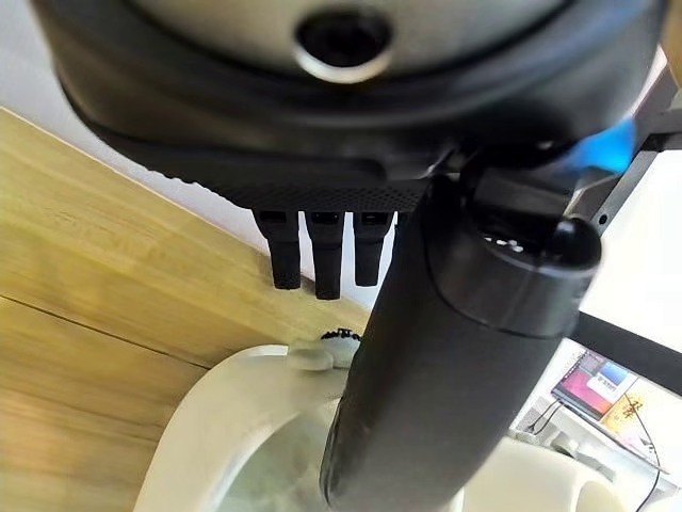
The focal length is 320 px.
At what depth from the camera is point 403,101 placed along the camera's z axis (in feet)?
0.16

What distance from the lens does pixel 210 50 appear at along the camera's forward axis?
0.04m

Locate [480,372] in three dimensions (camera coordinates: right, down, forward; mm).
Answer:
(25, 21, 64)

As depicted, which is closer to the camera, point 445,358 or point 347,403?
point 445,358

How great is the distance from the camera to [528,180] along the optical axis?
0.178 feet

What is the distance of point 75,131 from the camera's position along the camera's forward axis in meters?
0.13

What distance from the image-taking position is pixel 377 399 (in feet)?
0.24

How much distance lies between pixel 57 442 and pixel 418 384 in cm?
19.4

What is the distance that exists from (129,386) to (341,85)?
18.5cm

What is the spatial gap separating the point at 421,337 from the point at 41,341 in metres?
0.17

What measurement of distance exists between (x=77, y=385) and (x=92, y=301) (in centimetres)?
4.3

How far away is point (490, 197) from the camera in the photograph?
0.06 metres

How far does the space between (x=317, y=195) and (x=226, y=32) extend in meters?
0.04

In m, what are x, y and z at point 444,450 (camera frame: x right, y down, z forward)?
(0.021, 0.044, 0.078)

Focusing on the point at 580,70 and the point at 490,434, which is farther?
the point at 490,434

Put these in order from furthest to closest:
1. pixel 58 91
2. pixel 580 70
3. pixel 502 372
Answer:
pixel 58 91 > pixel 502 372 > pixel 580 70

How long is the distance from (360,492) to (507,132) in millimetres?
98

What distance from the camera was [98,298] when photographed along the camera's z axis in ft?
0.49

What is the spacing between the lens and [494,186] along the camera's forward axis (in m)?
0.06

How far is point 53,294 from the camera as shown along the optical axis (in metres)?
0.14

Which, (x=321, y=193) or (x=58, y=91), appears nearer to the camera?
(x=321, y=193)

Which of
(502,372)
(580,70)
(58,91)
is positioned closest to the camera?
(580,70)

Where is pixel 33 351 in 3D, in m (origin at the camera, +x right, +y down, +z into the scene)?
(-0.145, 0.037, 0.143)
